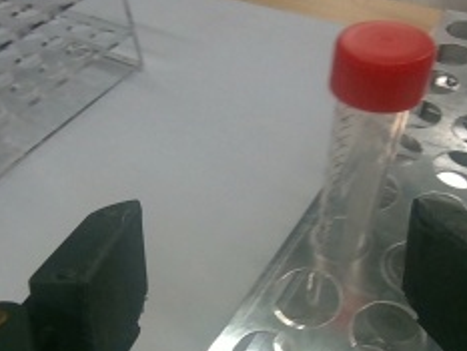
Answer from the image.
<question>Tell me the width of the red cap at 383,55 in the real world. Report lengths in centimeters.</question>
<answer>1.9 centimeters, roughly.</answer>
